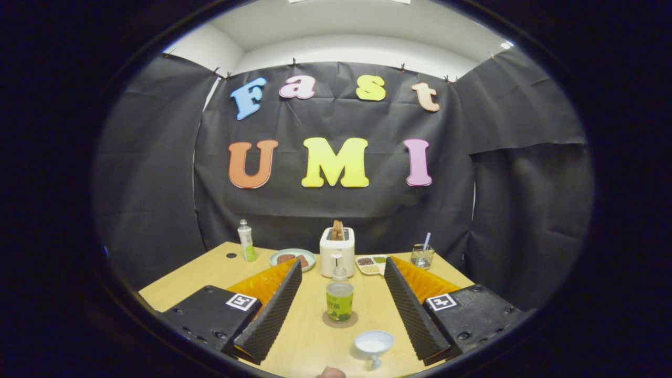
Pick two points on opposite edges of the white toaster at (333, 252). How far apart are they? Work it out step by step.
Real span ≈ 11.5 cm
Opposite edges: (319, 252), (354, 252)
Apparent span = 354 - 319 = 35 px
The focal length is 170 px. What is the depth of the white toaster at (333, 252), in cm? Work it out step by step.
Distance from the camera = focal length * real span / apparent span = 170 * 11.5 / 35 = 55.9 cm
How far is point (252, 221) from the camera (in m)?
0.803
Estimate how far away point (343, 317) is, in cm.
27.3
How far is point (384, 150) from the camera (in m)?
0.842
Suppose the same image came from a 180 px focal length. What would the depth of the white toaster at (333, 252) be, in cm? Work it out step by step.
Distance from the camera = focal length * real span / apparent span = 180 * 11.5 / 35 = 59.1 cm
